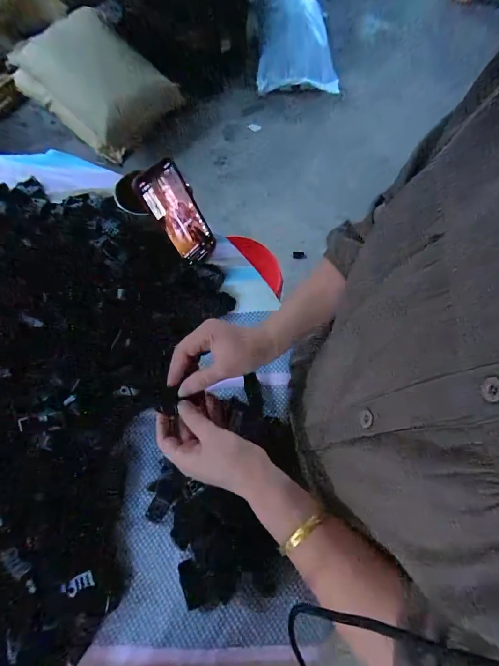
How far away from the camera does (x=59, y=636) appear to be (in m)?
0.37

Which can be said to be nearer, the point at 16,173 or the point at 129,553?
the point at 129,553

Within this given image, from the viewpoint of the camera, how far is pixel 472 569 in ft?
0.52

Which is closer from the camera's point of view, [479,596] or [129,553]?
[479,596]

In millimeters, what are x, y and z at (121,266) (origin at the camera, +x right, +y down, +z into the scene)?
(-196, -102, 517)

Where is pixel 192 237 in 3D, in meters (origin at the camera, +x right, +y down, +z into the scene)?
(-0.095, -0.159, 0.561)

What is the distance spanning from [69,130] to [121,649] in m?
2.19

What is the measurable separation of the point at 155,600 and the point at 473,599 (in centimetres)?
37.9

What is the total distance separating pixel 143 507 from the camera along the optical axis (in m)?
0.43

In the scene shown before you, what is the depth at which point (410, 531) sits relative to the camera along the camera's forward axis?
18.9 centimetres

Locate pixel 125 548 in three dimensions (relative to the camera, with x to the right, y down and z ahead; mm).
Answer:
(-152, 263, 412)

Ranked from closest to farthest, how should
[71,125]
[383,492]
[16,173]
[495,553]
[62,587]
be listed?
[495,553], [383,492], [62,587], [16,173], [71,125]

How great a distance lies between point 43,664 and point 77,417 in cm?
26.0

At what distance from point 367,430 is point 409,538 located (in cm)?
6.6

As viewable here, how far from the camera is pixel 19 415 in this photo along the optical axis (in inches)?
15.74

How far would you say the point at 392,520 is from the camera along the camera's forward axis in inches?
7.99

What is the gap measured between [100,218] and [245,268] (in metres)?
0.27

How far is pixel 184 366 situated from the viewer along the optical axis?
353 millimetres

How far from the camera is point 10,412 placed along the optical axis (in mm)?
396

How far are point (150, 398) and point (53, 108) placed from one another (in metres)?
2.01

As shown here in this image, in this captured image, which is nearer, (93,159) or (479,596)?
(479,596)

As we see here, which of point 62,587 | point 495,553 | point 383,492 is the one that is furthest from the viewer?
point 62,587

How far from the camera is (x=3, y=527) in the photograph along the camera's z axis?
1.187 feet
